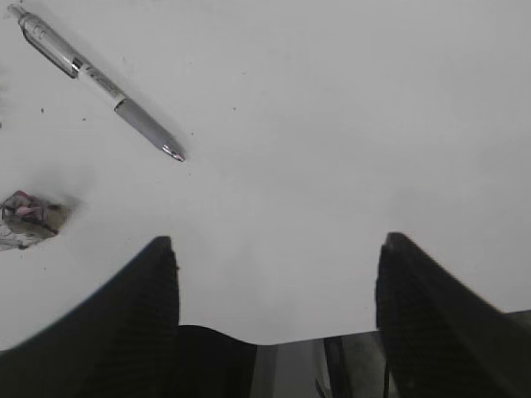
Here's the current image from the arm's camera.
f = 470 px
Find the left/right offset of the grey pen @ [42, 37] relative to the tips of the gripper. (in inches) Left by 5.8 in
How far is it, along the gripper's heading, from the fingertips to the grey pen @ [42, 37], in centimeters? 21.5 cm
